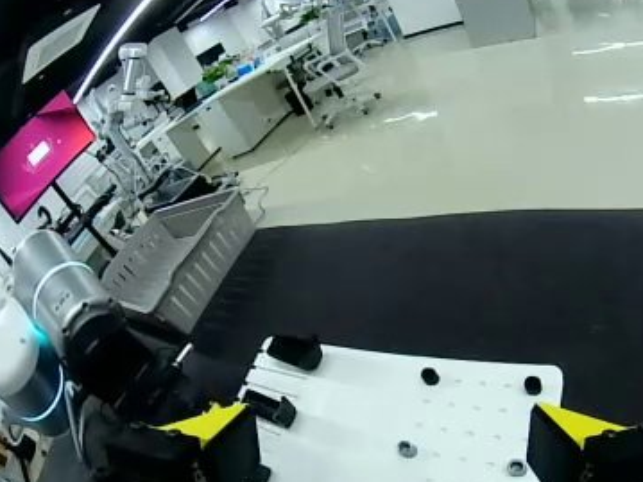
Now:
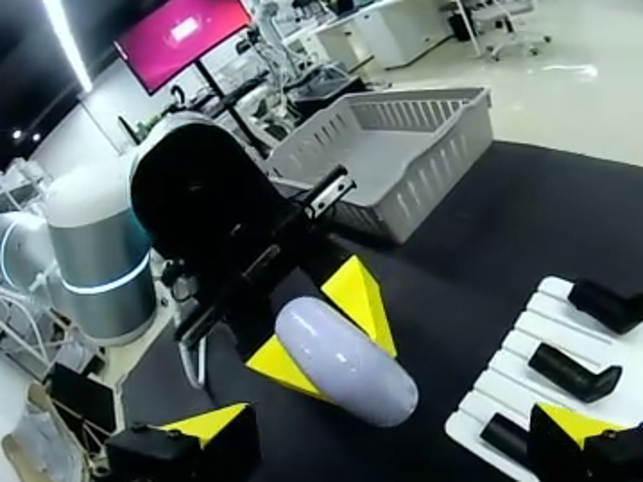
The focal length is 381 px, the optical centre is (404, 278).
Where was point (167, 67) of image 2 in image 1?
[29, 193]
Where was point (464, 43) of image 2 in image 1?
[302, 117]
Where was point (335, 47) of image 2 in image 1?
[186, 142]
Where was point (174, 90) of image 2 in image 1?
[41, 211]
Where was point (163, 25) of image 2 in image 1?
[20, 152]
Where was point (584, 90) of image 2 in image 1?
[416, 137]
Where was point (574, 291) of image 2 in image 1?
[271, 344]
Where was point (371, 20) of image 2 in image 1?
[213, 111]
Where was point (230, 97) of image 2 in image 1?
[86, 216]
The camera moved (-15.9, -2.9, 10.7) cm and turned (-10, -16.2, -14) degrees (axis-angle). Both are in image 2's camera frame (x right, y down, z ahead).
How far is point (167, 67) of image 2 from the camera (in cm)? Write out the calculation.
In image 1: (29, 193)
Lens distortion: too large to triangulate
Estimated depth ~ 122.8 cm
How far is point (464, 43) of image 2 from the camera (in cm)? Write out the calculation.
In image 1: (302, 117)
Lens distortion: too large to triangulate
Estimated depth ~ 325.1 cm
